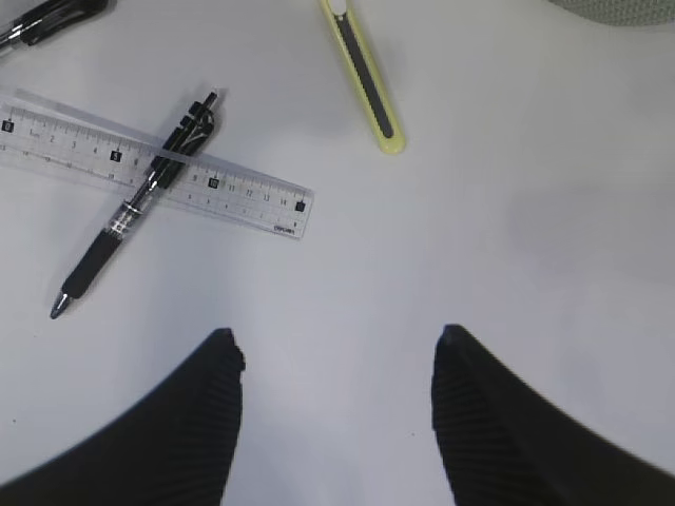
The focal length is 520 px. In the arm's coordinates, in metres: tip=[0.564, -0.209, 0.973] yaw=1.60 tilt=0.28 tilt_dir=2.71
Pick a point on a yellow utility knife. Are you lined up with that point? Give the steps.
Yellow utility knife: pixel (360, 62)
Where the gripper would land: (288, 222)
Gap right in the picture ≈ 0.042 m
Gap up in the picture ≈ 0.089 m
Picture right, in the arm's axes = (cos(yaw), sin(yaw)) = (cos(1.60), sin(1.60)) = (-0.029, 1.000)
Picture up, in the arm's axes = (-sin(yaw), cos(yaw)) = (-1.000, -0.029)
Move = gap right × picture right + gap up × picture up = 0.042 × (-0.029, 1.000) + 0.089 × (-1.000, -0.029) = (-0.090, 0.039) m
Goal = tip + move = (0.564, -0.209) + (-0.090, 0.039) = (0.474, -0.170) m
Length of the move = √((-0.090)² + 0.039²) = 0.098 m
Lined up (within 0.02 m)? 0.098 ≥ 0.02, so no
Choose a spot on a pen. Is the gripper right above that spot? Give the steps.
Pen: pixel (191, 136)
Where the gripper would land: (288, 222)
Gap right in the picture ≈ -0.051 m
Gap up in the picture ≈ 0.048 m
Picture right, in the arm's axes = (cos(yaw), sin(yaw)) = (cos(1.60), sin(1.60)) = (-0.029, 1.000)
Picture up, in the arm's axes = (-sin(yaw), cos(yaw)) = (-1.000, -0.029)
Move = gap right × picture right + gap up × picture up = -0.051 × (-0.029, 1.000) + 0.048 × (-1.000, -0.029) = (-0.047, -0.052) m
Goal = tip + move = (0.564, -0.209) + (-0.047, -0.052) = (0.517, -0.261) m
Length of the move = √((-0.047)² + (-0.052)²) = 0.070 m
Lined up (within 0.02 m)? 0.070 ≥ 0.02, so no
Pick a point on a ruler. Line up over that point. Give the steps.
Ruler: pixel (47, 144)
Where the gripper would land: (288, 222)
Gap right in the picture ≈ -0.119 m
Gap up in the picture ≈ 0.043 m
Picture right, in the arm's axes = (cos(yaw), sin(yaw)) = (cos(1.60), sin(1.60)) = (-0.029, 1.000)
Picture up, in the arm's axes = (-sin(yaw), cos(yaw)) = (-1.000, -0.029)
Move = gap right × picture right + gap up × picture up = -0.119 × (-0.029, 1.000) + 0.043 × (-1.000, -0.029) = (-0.040, -0.120) m
Goal = tip + move = (0.564, -0.209) + (-0.040, -0.120) = (0.524, -0.329) m
Length of the move = √((-0.040)² + (-0.120)²) = 0.126 m
Already lined up (within 0.02 m)? 0.126 ≥ 0.02, so no
